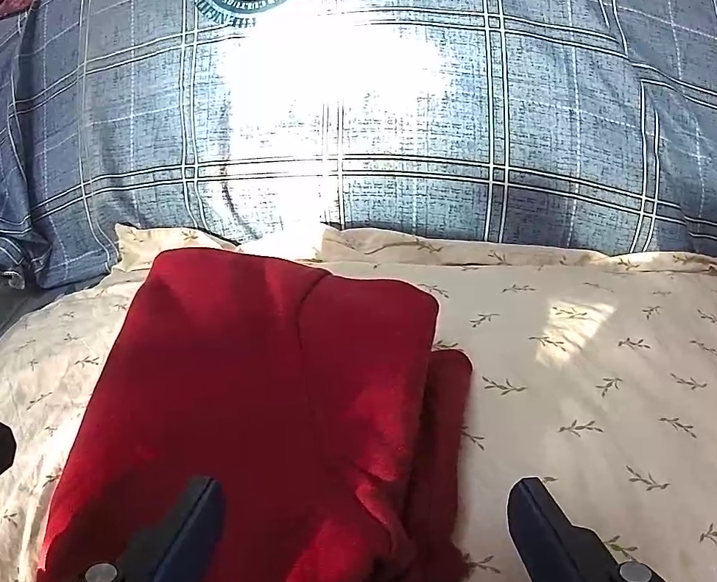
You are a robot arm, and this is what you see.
### Which object has the greater depth, pixel x=166, y=8 or the folded red garment at x=266, y=446?
Pixel x=166, y=8.

### Tell me the distance between the camera and the large blue plaid pillow at x=428, y=100.
39.5 cm.

### Which is at a greater distance from the camera, pixel x=710, y=357 or the cream leaf-print pillow at x=649, y=416?
Pixel x=710, y=357.

### Report the depth value at pixel x=699, y=357.
26.5 cm.

### What's the z-distance of pixel x=168, y=61 from the camera?
41.0 cm.

### ok so pixel x=168, y=24 and pixel x=451, y=299, which one is further away from the camera in this shot
Pixel x=168, y=24.

### Measure how far the cream leaf-print pillow at x=649, y=416 and the large blue plaid pillow at x=428, y=100 are from each other.
32.3 cm.

### Any idea how far pixel x=168, y=61 is from pixel x=699, y=357?
56.1 cm.

